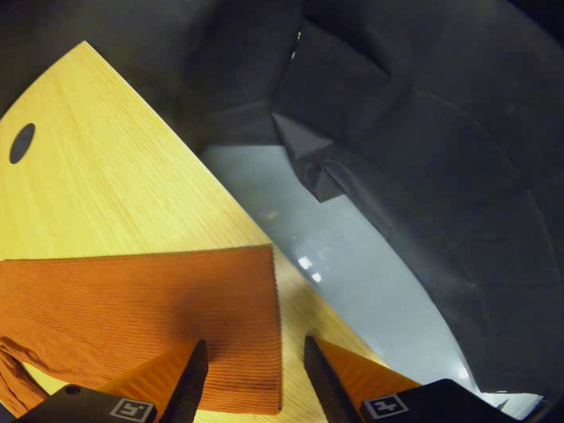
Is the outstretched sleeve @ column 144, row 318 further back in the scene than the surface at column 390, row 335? No
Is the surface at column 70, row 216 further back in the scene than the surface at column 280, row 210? No
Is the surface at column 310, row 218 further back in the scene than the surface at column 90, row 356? Yes
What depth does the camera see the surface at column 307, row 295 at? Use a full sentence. Relative to the camera, the surface at column 307, row 295 sits at a depth of 125 mm.
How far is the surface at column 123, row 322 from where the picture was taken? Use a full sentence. Measured from the camera, the surface at column 123, row 322 is 119 mm away.
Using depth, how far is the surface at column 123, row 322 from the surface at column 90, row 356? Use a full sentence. Taking depth into account, the surface at column 123, row 322 and the surface at column 90, row 356 are 55 mm apart.
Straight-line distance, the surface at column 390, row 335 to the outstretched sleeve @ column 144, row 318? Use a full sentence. The direct distance between the surface at column 390, row 335 and the outstretched sleeve @ column 144, row 318 works out to 937 mm.
